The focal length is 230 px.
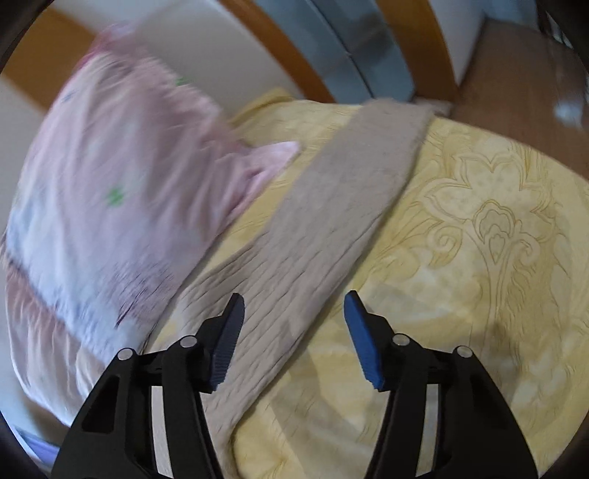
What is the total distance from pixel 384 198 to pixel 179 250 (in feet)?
0.670

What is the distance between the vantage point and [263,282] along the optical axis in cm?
18.6

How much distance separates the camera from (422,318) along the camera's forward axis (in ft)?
0.358

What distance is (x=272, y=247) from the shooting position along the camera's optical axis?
199mm

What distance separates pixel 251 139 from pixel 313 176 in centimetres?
13.4

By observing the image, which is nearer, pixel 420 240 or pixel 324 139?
pixel 420 240

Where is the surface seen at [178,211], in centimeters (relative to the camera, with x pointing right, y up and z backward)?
(-11.6, 2.8, -20.7)

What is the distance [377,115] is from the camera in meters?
0.200

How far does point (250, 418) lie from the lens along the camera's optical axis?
137mm

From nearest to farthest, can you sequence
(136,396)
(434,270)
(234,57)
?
(136,396), (434,270), (234,57)

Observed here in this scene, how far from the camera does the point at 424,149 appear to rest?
15.2 cm

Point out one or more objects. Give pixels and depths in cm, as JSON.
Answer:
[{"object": "pillow", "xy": [121, 176], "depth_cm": 17.5}, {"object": "bedspread", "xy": [478, 258], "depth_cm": 10.1}]

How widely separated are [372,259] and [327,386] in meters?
0.089

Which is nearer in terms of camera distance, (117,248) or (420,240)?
(420,240)

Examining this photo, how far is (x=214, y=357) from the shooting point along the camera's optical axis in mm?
71

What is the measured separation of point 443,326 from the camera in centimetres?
9.9

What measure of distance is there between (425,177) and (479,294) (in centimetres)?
9.2

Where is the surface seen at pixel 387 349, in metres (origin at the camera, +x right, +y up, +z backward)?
(0.034, -0.040, -0.071)
